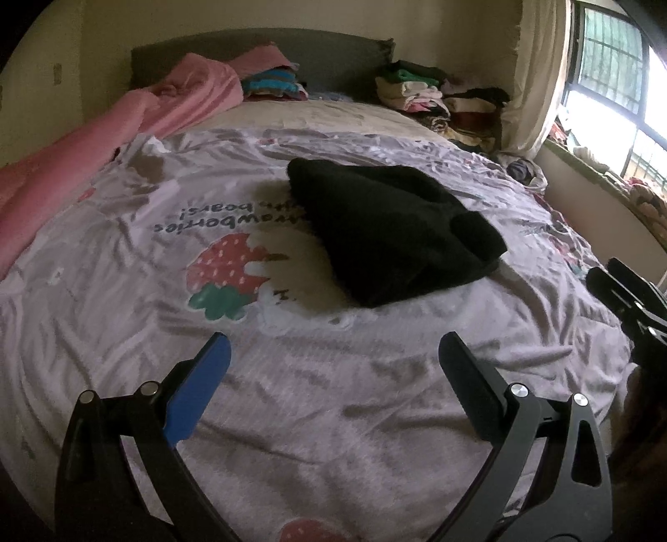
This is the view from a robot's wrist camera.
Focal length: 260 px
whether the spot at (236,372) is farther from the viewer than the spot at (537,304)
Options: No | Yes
No
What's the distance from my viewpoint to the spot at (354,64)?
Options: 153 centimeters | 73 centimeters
153 centimeters
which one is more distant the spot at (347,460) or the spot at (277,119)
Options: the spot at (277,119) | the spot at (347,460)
the spot at (277,119)
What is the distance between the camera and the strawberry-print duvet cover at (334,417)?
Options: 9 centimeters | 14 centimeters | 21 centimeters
14 centimeters
